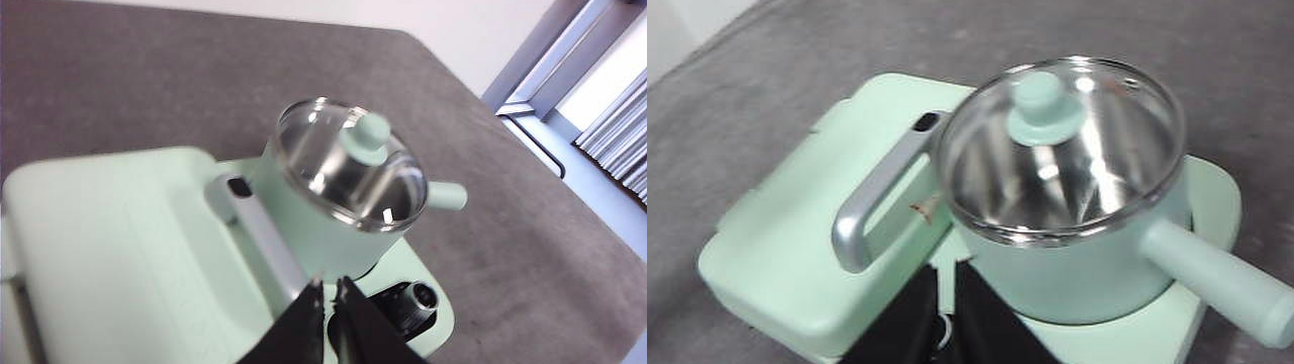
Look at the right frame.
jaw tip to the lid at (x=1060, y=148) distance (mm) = 278
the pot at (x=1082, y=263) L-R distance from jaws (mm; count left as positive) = -78
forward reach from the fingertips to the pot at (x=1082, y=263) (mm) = 206
